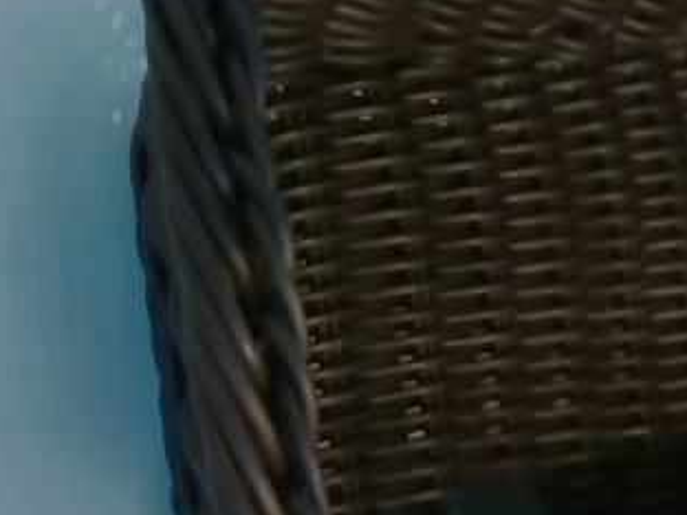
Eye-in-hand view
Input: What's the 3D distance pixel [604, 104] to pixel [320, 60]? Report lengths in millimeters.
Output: 59 millimeters.
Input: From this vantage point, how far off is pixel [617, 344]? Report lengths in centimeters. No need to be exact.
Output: 22 centimeters.
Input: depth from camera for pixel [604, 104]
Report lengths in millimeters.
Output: 217 millimeters.
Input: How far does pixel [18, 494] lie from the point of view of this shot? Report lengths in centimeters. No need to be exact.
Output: 18 centimeters.
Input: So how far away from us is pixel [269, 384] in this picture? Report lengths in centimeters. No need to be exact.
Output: 12 centimeters.
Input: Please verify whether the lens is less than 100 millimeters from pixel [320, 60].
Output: No.
